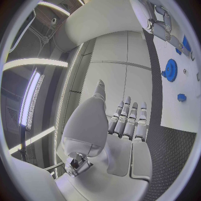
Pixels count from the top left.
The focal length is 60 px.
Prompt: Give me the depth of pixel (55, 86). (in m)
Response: 1.567

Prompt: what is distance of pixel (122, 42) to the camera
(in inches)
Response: 37.3

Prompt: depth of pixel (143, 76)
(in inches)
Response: 30.7

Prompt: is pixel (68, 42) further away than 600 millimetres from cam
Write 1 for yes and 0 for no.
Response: 1

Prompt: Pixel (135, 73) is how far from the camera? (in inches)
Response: 32.9

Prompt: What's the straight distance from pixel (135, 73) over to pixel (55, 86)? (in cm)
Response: 225.7

